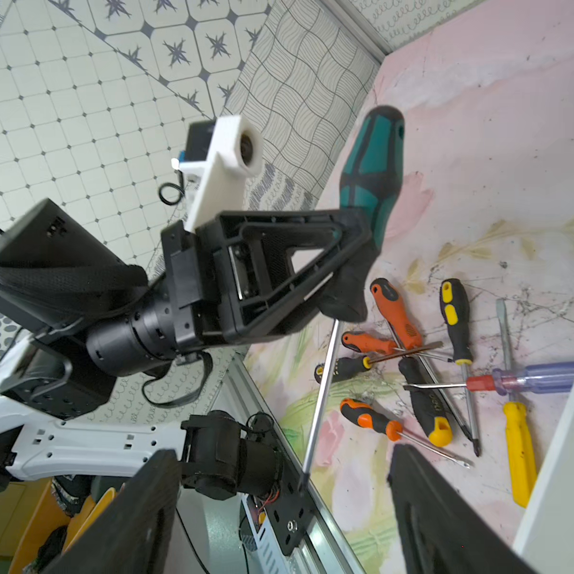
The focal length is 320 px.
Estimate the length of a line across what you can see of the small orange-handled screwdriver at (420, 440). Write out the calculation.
Real span ~ 14.1 cm
Opposite edges: (340, 404), (468, 462)
Span in the image = sqrt((468 - 340)**2 + (462 - 404)**2) = 141 px
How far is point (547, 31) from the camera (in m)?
0.389
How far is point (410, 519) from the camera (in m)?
0.083
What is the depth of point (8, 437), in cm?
37.1
